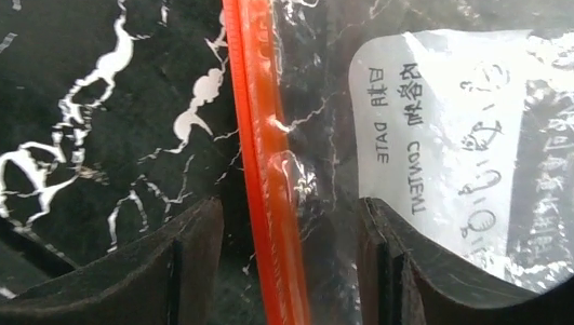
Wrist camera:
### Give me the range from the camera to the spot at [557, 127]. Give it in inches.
6.0 in

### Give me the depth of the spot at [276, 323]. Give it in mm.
172 mm

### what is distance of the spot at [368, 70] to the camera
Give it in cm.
15.4 cm

